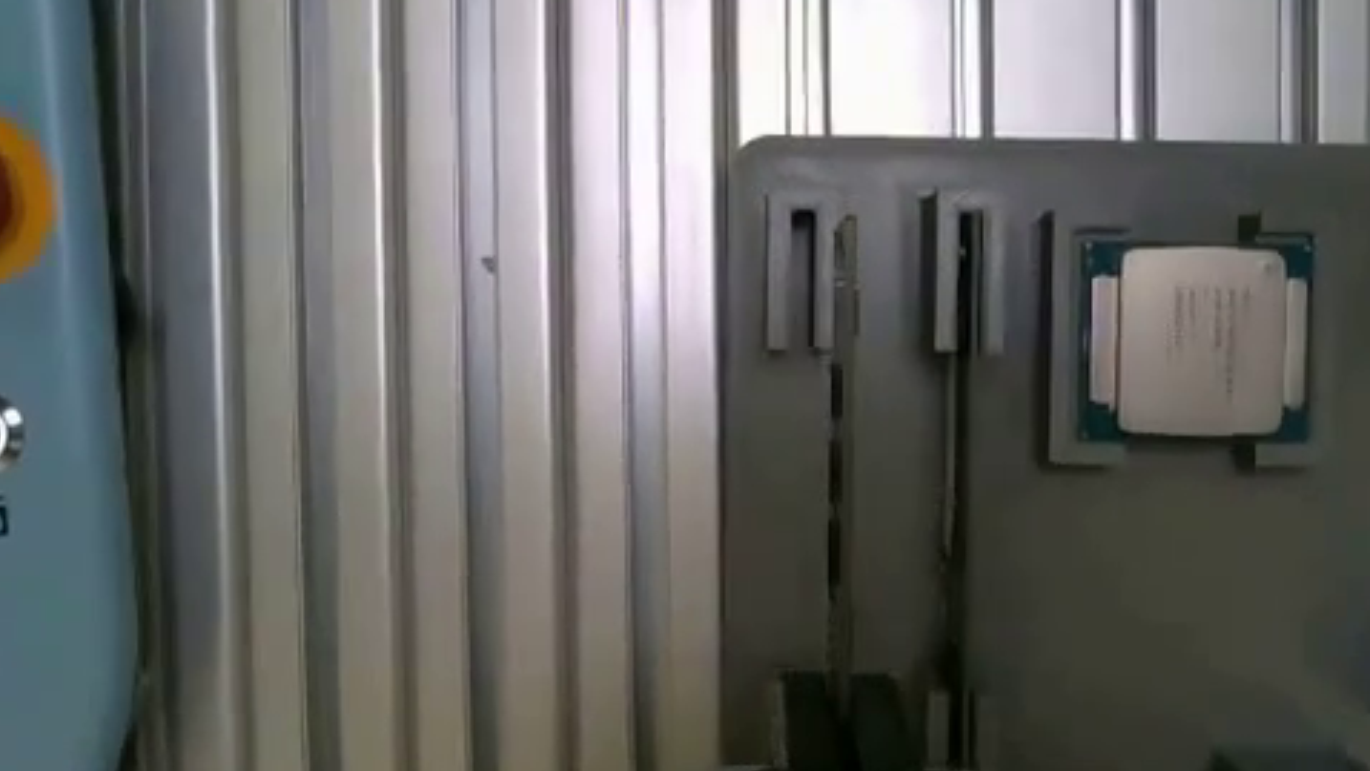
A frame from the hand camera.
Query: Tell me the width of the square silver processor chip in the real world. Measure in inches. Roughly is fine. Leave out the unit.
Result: 2
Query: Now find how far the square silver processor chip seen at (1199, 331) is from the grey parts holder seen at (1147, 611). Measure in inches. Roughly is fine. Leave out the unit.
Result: 3
